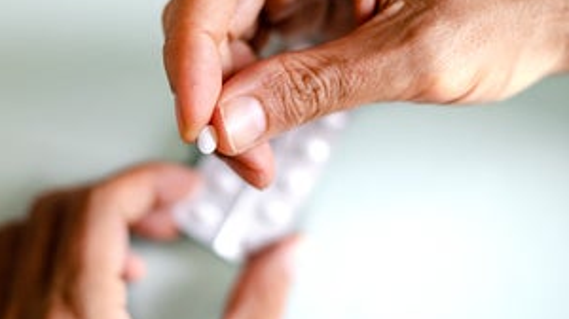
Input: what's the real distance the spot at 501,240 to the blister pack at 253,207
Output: Around 8.3 centimetres.
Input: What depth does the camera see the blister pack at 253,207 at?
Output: 38.1 centimetres, roughly.
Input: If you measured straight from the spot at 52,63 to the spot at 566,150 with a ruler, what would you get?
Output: Straight line: 18.3 centimetres.
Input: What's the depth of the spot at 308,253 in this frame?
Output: Looks like 37.4 centimetres.
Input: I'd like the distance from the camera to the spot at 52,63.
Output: Depth: 40.7 centimetres.
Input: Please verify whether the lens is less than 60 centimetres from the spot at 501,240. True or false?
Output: True
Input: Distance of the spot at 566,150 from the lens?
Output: I'd estimate 37.2 centimetres.
